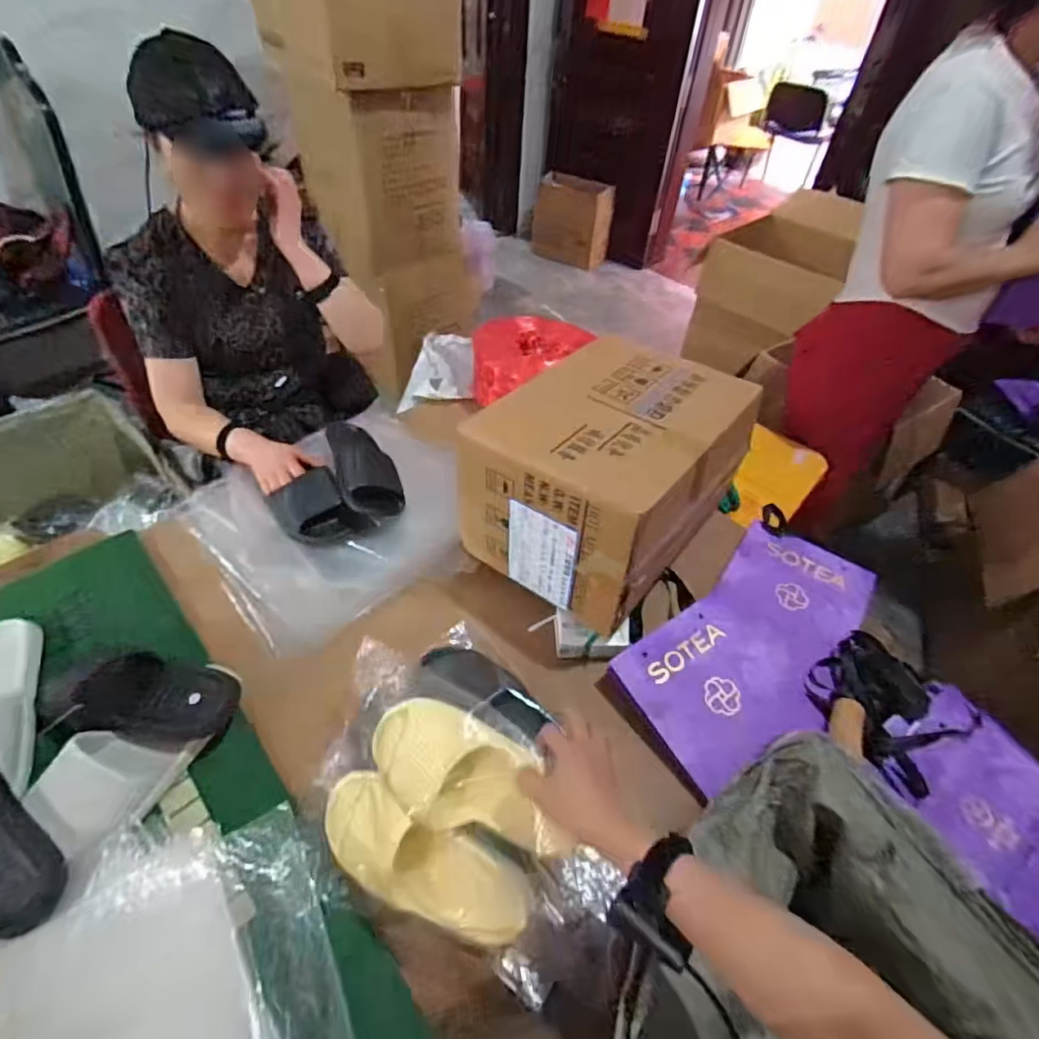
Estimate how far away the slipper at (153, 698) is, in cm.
70.2
